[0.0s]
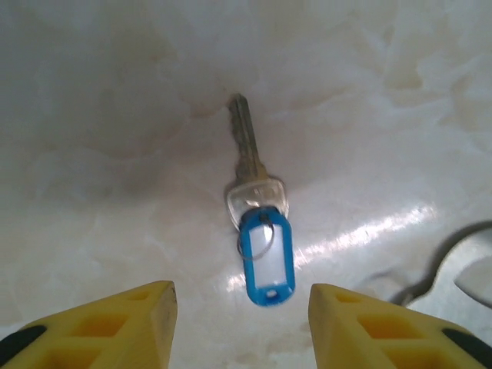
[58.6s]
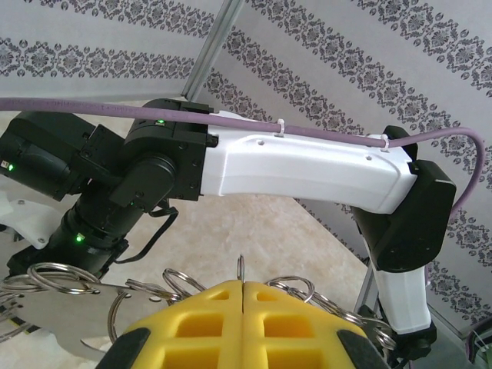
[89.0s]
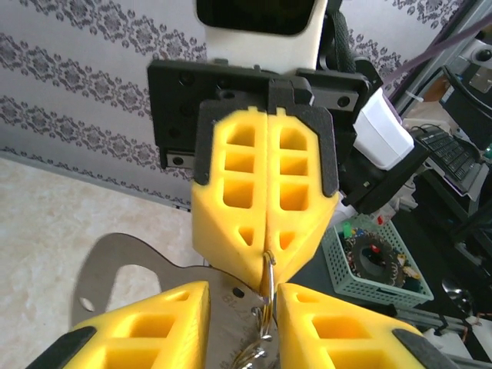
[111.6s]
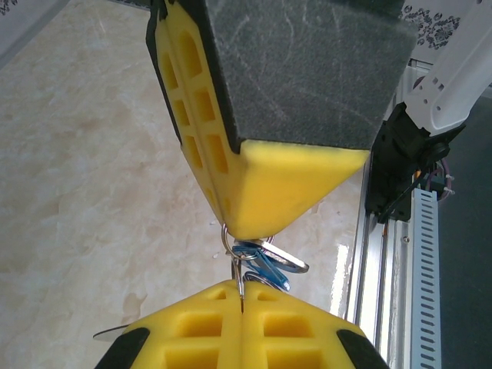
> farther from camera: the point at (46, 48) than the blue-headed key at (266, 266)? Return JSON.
{"result": true}
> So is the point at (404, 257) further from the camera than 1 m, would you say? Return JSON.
{"result": false}
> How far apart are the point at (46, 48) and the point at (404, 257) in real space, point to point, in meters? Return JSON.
{"result_m": 0.771}
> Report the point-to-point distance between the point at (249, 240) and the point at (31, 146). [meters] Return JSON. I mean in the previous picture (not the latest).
{"result_m": 0.809}
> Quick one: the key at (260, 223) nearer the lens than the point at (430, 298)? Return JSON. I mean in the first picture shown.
{"result": true}
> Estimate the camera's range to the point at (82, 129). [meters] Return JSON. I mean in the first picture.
{"result_m": 0.112}
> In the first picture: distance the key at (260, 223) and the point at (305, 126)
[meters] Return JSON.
{"result_m": 0.042}
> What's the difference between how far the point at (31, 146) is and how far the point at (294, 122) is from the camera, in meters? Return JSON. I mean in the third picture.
{"result_m": 0.600}
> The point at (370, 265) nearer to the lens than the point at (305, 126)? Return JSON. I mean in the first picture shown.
{"result": false}
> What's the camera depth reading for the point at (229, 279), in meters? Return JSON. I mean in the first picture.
{"result_m": 0.136}
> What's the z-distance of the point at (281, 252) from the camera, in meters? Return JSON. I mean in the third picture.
{"result_m": 0.095}
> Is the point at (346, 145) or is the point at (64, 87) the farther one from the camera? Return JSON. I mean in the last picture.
{"result": "point at (64, 87)"}
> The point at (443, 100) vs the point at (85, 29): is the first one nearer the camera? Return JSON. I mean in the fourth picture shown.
{"result": true}
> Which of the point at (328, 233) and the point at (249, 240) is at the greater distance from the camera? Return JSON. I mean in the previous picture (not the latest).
{"result": "point at (328, 233)"}
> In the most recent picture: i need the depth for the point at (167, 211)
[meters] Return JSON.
{"result_m": 0.463}
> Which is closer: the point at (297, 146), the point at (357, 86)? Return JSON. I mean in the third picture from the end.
{"result": "point at (297, 146)"}
